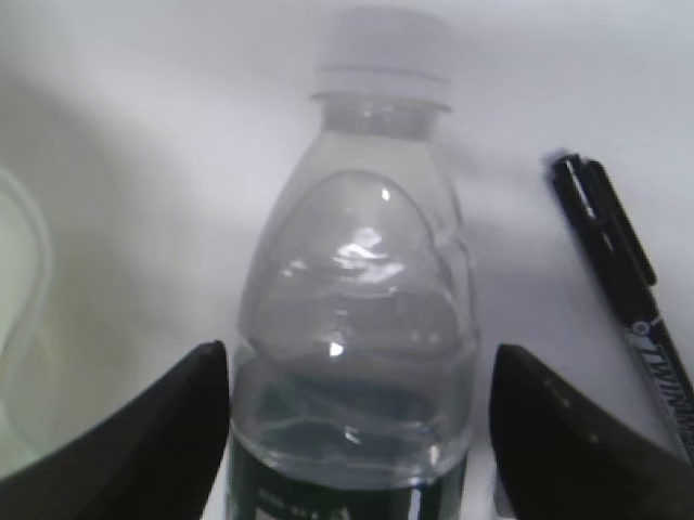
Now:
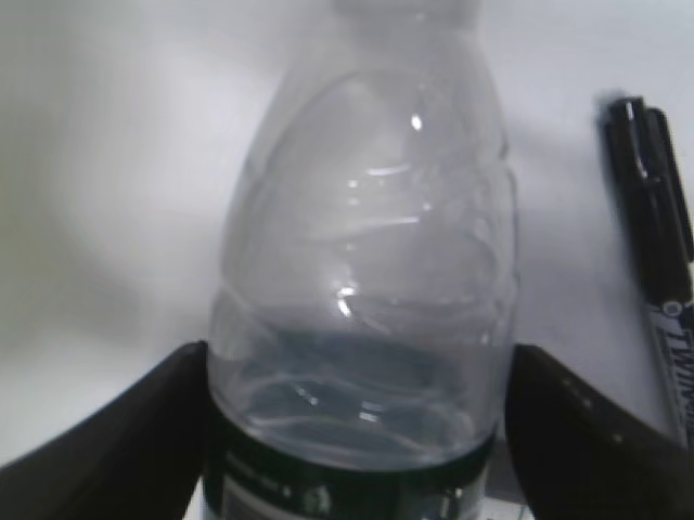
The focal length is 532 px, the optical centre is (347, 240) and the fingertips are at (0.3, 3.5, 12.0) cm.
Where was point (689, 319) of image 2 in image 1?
[657, 335]
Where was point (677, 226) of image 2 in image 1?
[630, 257]
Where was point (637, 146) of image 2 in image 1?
[581, 194]
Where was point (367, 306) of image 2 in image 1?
[359, 357]
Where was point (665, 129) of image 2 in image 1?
[605, 179]
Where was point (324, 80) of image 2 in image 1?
[318, 177]
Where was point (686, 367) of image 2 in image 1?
[666, 379]
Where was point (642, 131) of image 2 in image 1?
[584, 182]
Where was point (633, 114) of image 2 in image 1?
[574, 169]
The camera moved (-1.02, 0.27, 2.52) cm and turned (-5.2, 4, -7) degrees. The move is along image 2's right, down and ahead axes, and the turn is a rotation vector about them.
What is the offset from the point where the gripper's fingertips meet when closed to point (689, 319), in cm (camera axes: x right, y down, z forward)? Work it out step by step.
Same point in image 1: (657, 335)
Lens distortion: small
With the camera's turn undone = (657, 335) rotated by (5.2, -4, 7) degrees = (595, 316)
Parallax in x = 595 - 689 = -94 px
Pixels from centre = 595 - 347 = 248 px
Depth = (focal length * move right - pixels from centre * move ahead) / parallax = (532 * (-1.02) - 248 * 2.52) / (-94) = (-542.64 - 624.96) / (-94) = -1167.6 / (-94) = 12.4 cm
Right of the camera = (x - centre x) * depth / focal length = (689 - 347) * 12.4 / 532 = 8.0 cm
Down from the camera = (y - centre y) * depth / focal length = (319 - 240) * 12.4 / 532 = 1.8 cm
From the fingertips = (right, down, depth) - fingertips = (8.0, 1.8, 12.4) - (0.3, 3.5, 12.0) = (7.7, -1.7, 0.4) cm
Is that point where the fingertips would close? no
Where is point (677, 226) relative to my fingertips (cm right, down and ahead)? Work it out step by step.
Same point in image 1: (630, 257)
Lens distortion: small
With the camera's turn undone = (630, 257) rotated by (5.2, -4, 7) degrees = (583, 240)
Parallax in x = 583 - 677 = -94 px
Pixels from centre = 583 - 347 = 236 px
Depth = (focal length * move right - pixels from centre * move ahead) / parallax = (532 * (-1.02) - 236 * 2.52) / (-94) = (-542.64 - 594.72) / (-94) = -1137.36 / (-94) = 12.1 cm
Right of the camera = (x - centre x) * depth / focal length = (677 - 347) * 12.1 / 532 = 7.5 cm
Down from the camera = (y - centre y) * depth / focal length = (226 - 240) * 12.1 / 532 = -0.3 cm
From the fingertips = (right, down, depth) - fingertips = (7.5, -0.3, 12.1) - (0.3, 3.5, 12.0) = (7.2, -3.8, 0.1) cm
Is that point where the fingertips would close? no
